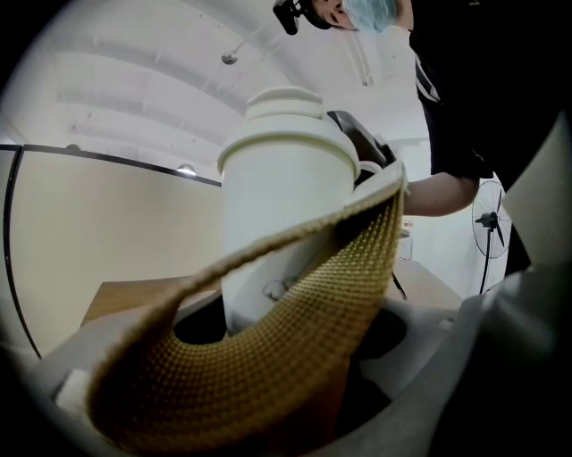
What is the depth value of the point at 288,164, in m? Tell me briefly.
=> It's roughly 0.050m from the lens.
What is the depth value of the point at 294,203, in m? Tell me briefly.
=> It's roughly 0.052m from the lens.
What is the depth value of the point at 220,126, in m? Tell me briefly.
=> It's roughly 2.942m from the lens.
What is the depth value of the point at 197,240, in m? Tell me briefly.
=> It's roughly 0.334m from the lens.
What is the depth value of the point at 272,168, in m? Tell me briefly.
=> It's roughly 0.051m from the lens.
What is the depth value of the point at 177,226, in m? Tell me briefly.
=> It's roughly 0.289m from the lens.
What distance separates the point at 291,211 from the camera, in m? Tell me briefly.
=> Somewhere near 0.053m.
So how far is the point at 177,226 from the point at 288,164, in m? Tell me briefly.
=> Close to 0.363m.
